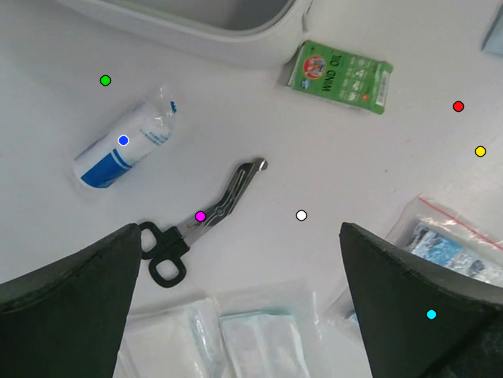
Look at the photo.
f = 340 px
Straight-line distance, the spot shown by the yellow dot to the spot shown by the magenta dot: 21.6 cm.
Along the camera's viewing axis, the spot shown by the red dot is 23.7 cm out.
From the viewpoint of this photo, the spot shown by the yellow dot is 23.9 cm away.
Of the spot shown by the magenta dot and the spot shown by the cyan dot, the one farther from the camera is the spot shown by the magenta dot.
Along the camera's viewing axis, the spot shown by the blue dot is 25.9 cm out.
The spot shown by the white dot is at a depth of 27.0 cm.
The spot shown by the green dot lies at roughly 28.4 cm from the camera.
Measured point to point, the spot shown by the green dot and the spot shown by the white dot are 19.8 cm apart.
